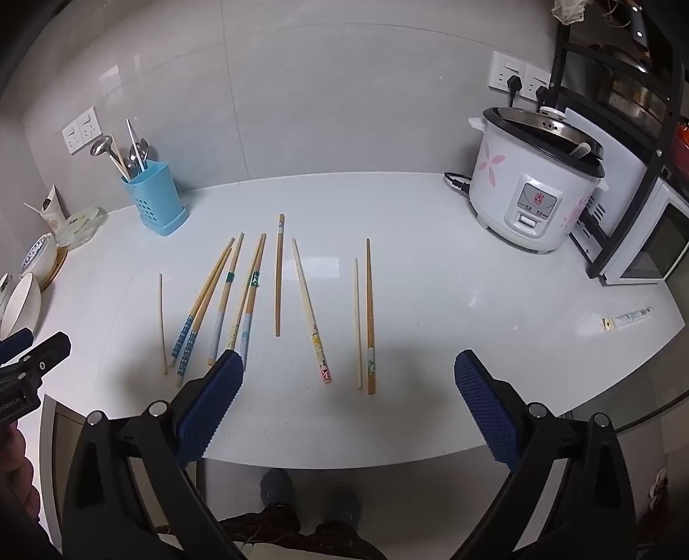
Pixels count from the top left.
the depth at pixel x=343, y=224?
0.45 m
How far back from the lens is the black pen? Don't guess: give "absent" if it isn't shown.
absent
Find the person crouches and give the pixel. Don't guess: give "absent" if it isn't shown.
absent
Find the rice cooker. Give the pixel, then the depth in meters. Don't guess: give "absent" if it isn't shown.
x=534, y=190, 0.31 m
Can you see whether pixel x=503, y=181 or pixel x=236, y=140 is farther from the camera?
pixel x=236, y=140
